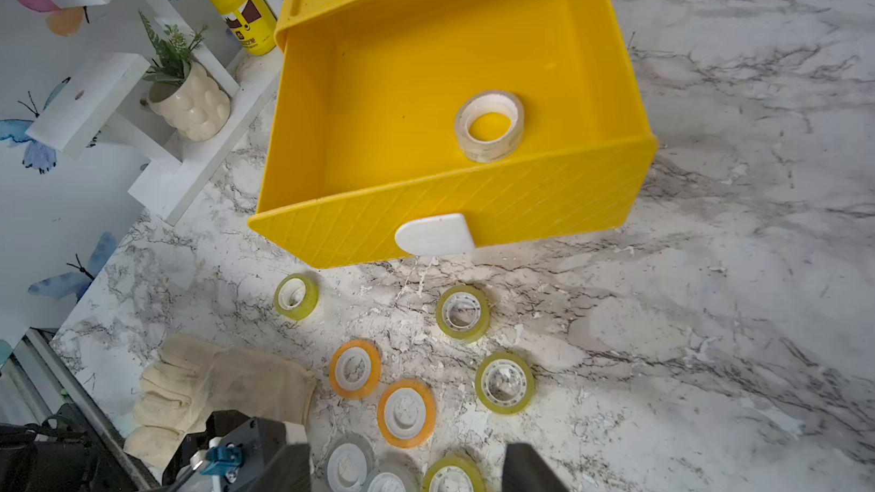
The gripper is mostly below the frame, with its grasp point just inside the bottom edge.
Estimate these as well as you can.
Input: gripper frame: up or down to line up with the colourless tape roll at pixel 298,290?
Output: Down
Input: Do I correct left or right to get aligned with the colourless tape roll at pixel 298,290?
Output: Left
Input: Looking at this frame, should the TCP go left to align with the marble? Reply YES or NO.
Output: NO
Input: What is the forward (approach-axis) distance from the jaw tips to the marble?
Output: About 6.4 in
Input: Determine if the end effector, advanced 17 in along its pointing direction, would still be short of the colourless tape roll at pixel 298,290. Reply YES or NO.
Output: NO
